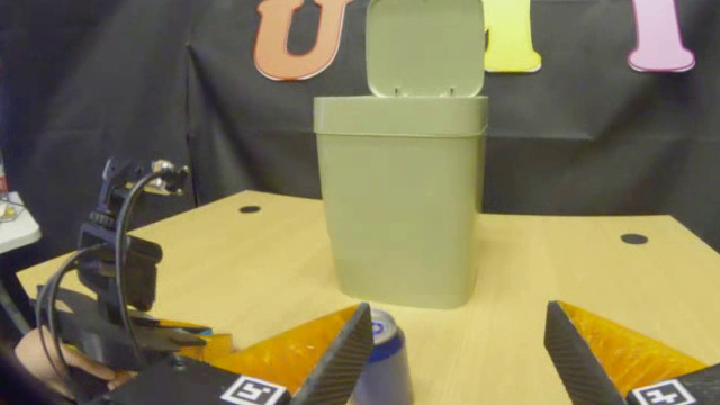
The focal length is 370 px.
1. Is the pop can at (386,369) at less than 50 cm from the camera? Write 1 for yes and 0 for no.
1
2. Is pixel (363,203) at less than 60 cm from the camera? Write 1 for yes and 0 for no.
1
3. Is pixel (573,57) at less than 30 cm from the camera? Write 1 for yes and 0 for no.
0
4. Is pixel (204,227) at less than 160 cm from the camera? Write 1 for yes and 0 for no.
1
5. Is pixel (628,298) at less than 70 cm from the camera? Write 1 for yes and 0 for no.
1
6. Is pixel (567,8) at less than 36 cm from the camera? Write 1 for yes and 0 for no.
0
